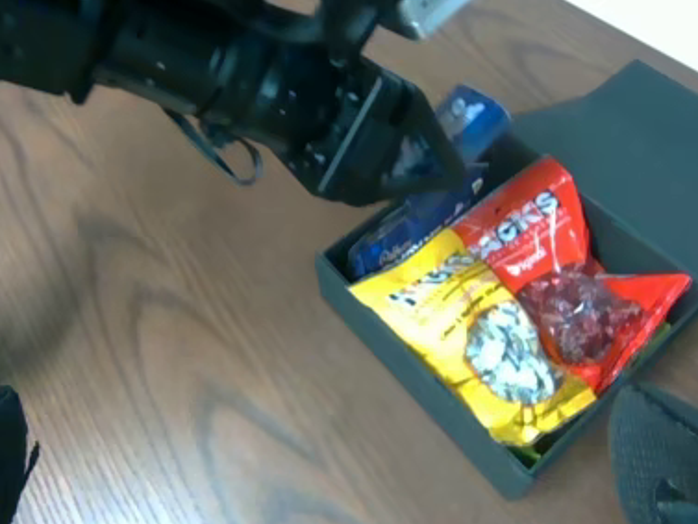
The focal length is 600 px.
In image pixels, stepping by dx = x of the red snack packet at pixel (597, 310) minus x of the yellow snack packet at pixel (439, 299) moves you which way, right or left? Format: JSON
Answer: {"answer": "right"}
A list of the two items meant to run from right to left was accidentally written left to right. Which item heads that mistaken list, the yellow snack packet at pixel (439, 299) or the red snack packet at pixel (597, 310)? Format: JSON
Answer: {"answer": "the yellow snack packet"}
